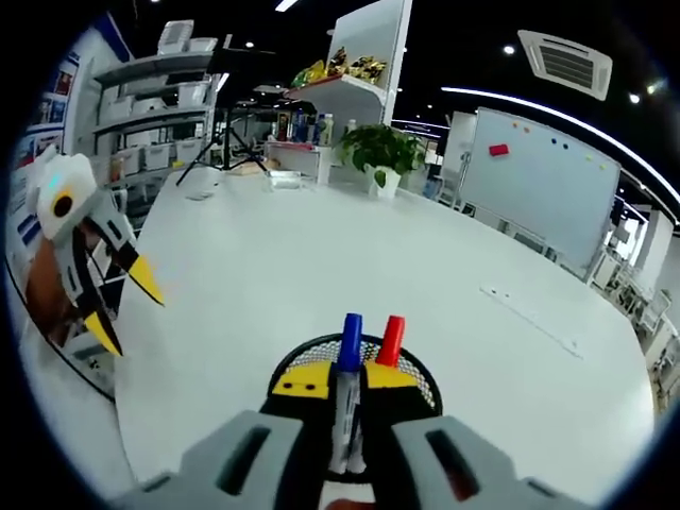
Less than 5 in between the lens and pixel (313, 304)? no
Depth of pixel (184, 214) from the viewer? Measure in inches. Maybe 18.5 in.
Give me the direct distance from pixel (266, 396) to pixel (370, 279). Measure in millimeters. Roughly 239 mm in a straight line.
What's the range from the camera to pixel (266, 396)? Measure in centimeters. 15.9 cm, roughly.
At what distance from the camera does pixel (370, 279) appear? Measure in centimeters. Close to 35.5 cm.
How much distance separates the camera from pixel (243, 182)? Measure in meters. It's 0.832 m away.
